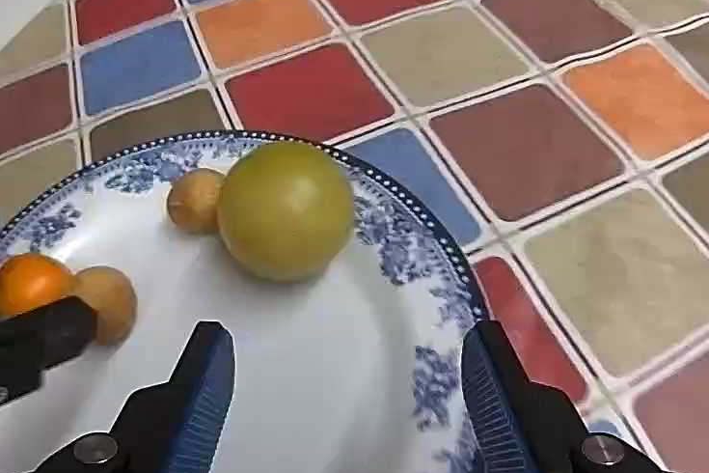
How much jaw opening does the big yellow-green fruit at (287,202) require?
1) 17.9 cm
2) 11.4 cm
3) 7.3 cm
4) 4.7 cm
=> 4
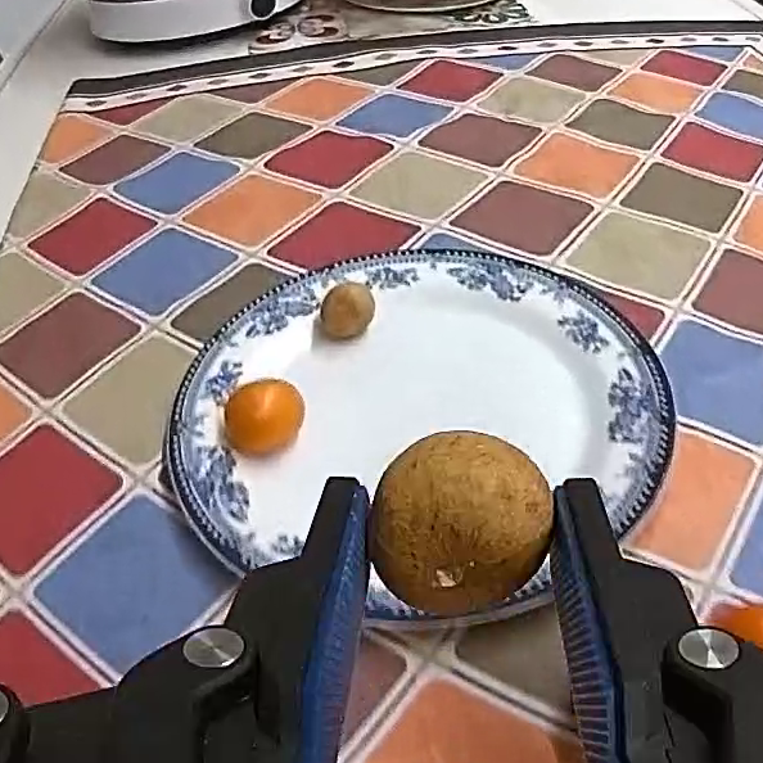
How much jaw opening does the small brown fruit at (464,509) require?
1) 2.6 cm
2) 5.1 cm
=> 1
